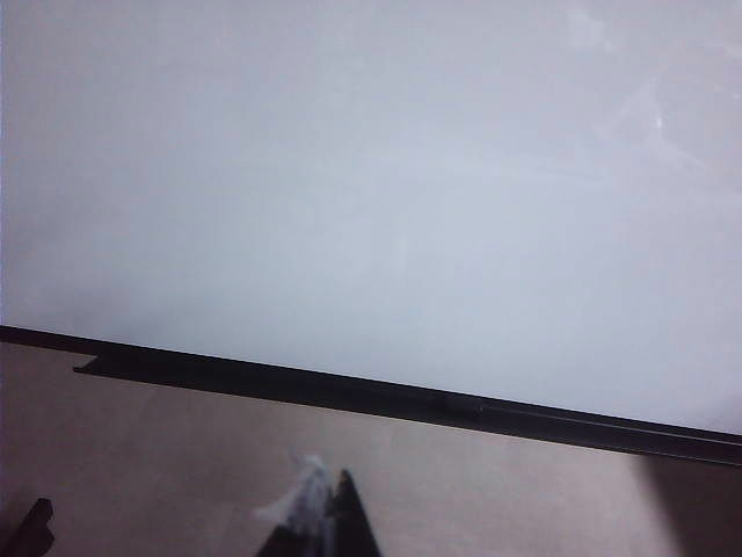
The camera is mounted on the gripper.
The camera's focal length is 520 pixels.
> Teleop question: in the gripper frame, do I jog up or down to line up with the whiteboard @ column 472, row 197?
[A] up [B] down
B
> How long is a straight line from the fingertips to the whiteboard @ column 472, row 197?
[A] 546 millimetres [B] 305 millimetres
B
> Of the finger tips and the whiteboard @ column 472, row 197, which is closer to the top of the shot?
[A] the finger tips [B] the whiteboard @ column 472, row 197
B
